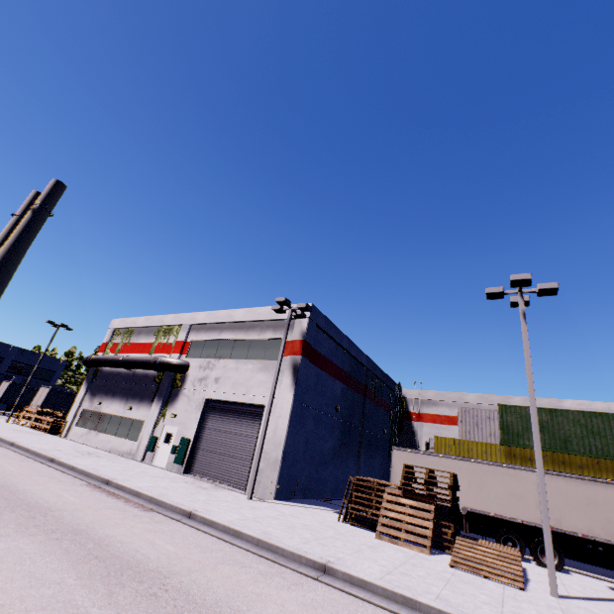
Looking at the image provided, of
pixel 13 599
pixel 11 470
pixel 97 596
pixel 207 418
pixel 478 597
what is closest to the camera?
pixel 13 599

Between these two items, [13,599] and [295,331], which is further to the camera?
[295,331]

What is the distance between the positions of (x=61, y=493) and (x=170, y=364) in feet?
41.4

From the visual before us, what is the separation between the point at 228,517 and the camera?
10.6 meters

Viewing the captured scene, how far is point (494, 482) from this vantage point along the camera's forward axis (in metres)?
17.1

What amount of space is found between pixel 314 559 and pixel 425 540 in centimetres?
532

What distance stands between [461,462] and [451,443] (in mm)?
5006

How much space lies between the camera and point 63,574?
5632 mm

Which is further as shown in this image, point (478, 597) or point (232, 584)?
point (478, 597)

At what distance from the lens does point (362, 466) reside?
1002 inches

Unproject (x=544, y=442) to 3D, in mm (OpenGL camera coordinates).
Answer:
(15227, -8801, -20175)

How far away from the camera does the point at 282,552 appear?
852 cm

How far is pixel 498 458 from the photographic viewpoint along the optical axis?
21146 millimetres

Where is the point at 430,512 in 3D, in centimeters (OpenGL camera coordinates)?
(473, -795, -1208)

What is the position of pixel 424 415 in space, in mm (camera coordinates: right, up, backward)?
(12801, -12036, -34408)

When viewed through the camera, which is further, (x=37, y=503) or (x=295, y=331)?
(x=295, y=331)

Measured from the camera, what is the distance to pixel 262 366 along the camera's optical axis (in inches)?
789

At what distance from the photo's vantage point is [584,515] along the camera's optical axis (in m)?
14.9

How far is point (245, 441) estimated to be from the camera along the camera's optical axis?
1857 centimetres

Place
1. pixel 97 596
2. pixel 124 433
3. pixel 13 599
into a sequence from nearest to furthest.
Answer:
pixel 13 599
pixel 97 596
pixel 124 433

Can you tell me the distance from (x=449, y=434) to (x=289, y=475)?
72.7ft

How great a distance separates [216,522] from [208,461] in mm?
10221

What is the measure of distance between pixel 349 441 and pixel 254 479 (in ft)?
36.2
